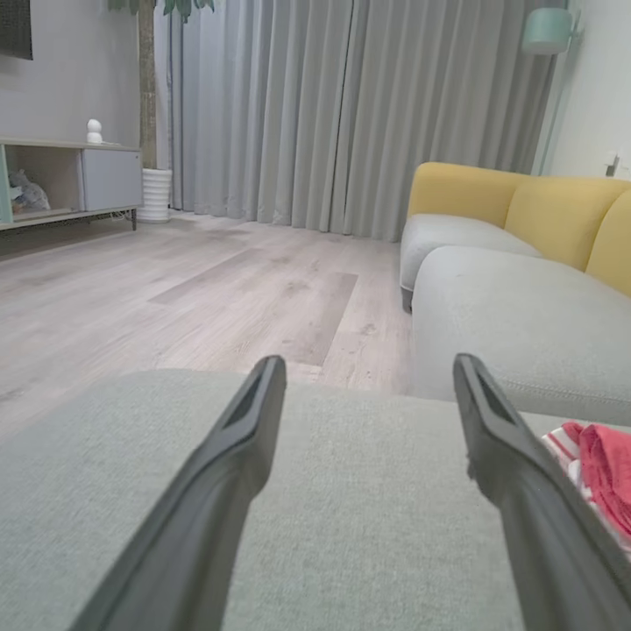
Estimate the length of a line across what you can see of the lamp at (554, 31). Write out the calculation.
True size ≈ 29.6 cm
Opposite edges: (524, 29), (572, 33)
Size in pixels = √((572 − 524)² + (33 − 29)²) = 48 px
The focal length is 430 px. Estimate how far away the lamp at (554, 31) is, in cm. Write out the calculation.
Distance from the camera = focal length × true size / size in pixels = 430 × 29.6 / 48 = 265.2 cm
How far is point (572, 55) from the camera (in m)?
2.837
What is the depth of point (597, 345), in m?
0.685
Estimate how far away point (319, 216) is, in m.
3.627
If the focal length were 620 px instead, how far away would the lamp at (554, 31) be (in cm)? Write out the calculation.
Distance from the camera = focal length × true size / size in pixels = 620 × 29.6 / 48 = 382.3 cm
